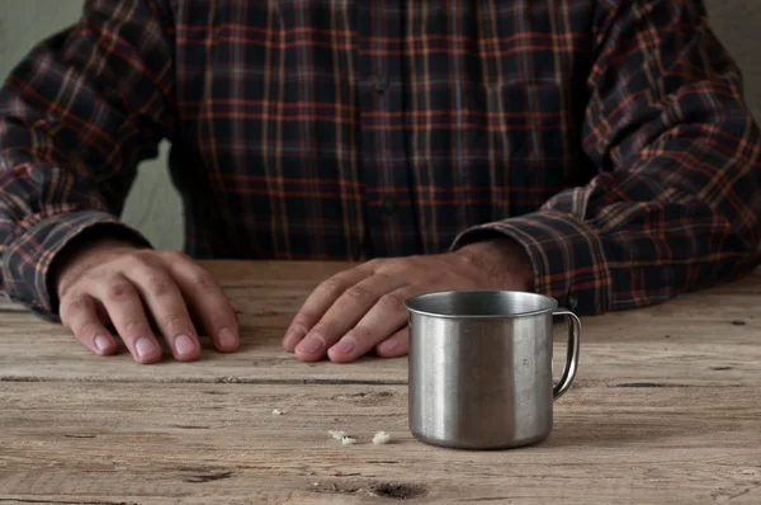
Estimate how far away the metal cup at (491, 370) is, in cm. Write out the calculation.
Edges: (407, 370), (577, 370)
True size ≈ 10.4 cm
Apparent size = 577 - 407 = 170 px
Focal length ≈ 1780 px
Distance = focal length * true size / apparent size = 1780 * 10.4 / 170 = 108.9 cm
